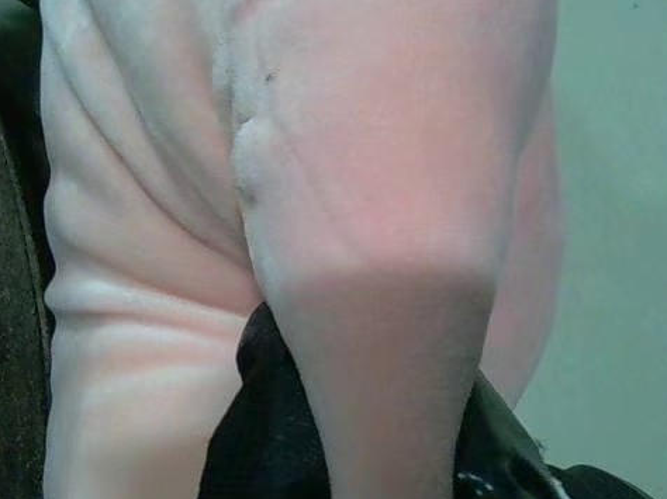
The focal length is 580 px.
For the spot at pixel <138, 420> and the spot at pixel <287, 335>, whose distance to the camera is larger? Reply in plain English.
Of the spot at pixel <138, 420> and the spot at pixel <287, 335>, the one with the larger depth is the spot at pixel <138, 420>.

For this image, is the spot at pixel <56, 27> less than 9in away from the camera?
yes

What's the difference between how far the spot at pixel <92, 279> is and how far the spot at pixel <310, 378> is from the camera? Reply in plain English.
Depth-wise, the spot at pixel <92, 279> exceeds the spot at pixel <310, 378> by 2.3in.

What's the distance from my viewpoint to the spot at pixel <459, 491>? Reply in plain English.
In this image, the depth of the spot at pixel <459, 491> is roughly 2.3in.

